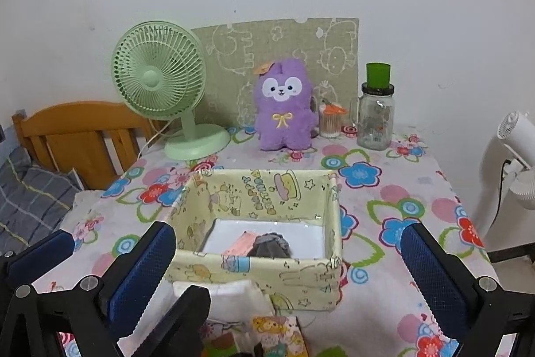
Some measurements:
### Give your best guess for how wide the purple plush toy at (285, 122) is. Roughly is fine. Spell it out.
one hundred twenty-four millimetres

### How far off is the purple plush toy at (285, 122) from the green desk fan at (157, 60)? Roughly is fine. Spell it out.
three hundred two millimetres

